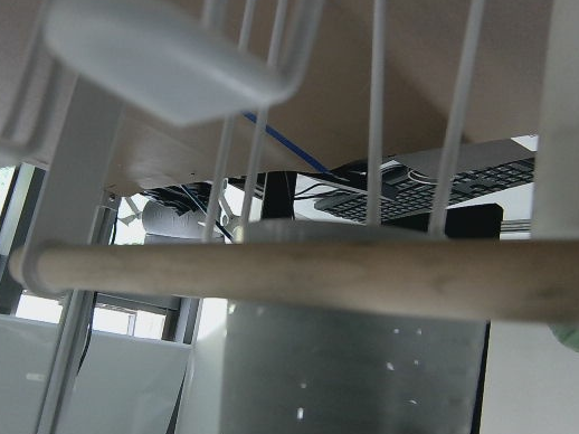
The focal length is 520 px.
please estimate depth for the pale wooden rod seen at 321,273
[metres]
That's 0.097 metres.

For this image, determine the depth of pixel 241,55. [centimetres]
6.1 centimetres or so.

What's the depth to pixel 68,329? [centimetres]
68.8 centimetres, roughly.

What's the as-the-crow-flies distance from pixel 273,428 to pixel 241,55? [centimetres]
roughly 7.8 centimetres

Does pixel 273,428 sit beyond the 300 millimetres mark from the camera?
no

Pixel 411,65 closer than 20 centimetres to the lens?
no

